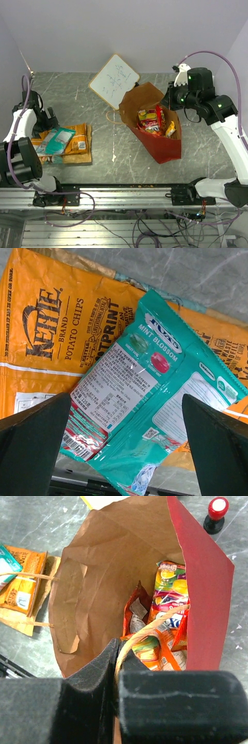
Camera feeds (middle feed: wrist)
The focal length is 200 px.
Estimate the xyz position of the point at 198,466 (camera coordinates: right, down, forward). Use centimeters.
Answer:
(4.1, 5.2, 10.9)

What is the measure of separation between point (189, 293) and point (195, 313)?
0.088 ft

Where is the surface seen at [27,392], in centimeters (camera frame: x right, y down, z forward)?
(-8.2, 1.8, 17.4)

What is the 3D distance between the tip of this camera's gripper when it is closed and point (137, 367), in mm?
27

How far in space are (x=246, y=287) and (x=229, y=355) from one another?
0.066 metres

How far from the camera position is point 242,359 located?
0.177m

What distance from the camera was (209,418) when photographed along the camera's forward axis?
94 millimetres

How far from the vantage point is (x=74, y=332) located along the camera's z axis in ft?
0.528

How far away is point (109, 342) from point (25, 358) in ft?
0.221

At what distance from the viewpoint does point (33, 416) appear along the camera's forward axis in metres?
0.099

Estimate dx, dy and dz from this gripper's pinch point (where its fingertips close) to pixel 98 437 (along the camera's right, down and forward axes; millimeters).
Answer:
(-31, 36, 23)

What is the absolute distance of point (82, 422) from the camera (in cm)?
17.0

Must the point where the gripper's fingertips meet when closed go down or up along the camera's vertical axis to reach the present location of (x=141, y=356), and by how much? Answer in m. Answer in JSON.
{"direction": "up", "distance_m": 0.032}

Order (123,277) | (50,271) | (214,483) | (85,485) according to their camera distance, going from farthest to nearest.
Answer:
1. (85,485)
2. (123,277)
3. (50,271)
4. (214,483)

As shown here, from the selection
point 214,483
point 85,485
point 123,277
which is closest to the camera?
point 214,483

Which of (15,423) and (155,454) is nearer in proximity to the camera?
(15,423)

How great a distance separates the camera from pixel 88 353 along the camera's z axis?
172mm

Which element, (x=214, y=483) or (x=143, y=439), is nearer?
(x=214, y=483)

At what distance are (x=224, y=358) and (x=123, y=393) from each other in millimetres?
96

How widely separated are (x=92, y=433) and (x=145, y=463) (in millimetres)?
66

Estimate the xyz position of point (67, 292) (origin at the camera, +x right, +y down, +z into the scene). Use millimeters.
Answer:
(-41, -57, 148)

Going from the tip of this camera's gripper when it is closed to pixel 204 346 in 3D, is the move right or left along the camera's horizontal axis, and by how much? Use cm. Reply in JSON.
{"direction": "right", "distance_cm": 5.8}

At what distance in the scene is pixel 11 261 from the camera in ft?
0.444

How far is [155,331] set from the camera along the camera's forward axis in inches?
6.26

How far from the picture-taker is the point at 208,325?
168mm

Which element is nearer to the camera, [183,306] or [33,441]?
[33,441]

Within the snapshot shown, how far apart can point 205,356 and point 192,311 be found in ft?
0.130
